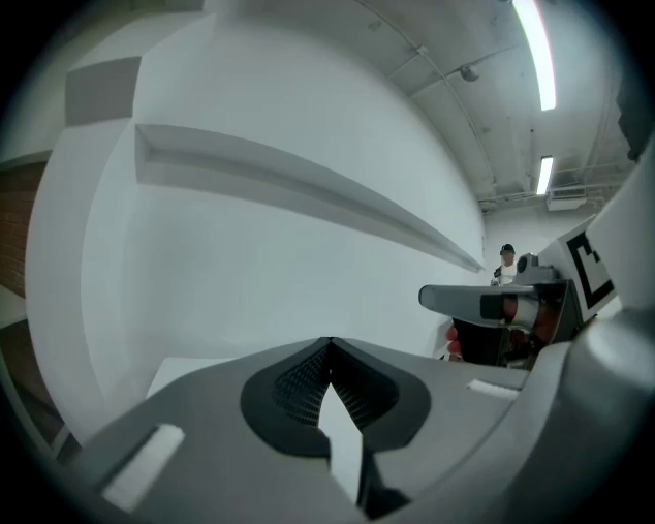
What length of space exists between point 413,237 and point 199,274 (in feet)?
3.909

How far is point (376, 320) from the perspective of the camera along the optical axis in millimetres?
815

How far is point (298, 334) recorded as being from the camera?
0.576m

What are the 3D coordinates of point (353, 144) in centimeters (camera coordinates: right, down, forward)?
(10.8, -48.6, 54.6)

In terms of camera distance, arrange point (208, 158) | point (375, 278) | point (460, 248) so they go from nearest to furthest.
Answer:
point (208, 158), point (375, 278), point (460, 248)

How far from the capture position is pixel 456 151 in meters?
1.601

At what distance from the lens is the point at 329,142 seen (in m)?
0.482

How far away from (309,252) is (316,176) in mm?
290

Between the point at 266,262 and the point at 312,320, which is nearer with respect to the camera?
the point at 266,262

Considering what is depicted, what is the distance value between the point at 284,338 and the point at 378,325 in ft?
1.758

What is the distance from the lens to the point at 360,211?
2.416 ft

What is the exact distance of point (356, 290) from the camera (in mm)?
730

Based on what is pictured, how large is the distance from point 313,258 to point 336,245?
124 mm

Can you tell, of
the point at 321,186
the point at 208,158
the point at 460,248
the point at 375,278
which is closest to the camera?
the point at 208,158

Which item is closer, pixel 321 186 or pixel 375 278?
pixel 321 186

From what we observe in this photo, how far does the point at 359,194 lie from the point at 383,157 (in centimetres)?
25.2

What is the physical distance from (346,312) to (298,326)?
23.8cm

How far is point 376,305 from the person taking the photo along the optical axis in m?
0.810

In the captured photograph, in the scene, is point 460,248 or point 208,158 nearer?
point 208,158

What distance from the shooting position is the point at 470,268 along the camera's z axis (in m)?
2.181

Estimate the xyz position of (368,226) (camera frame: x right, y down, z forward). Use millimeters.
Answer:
(208, -179, 768)

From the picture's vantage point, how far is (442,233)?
1.013 metres

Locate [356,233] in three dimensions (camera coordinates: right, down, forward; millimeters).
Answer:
(140, -138, 725)
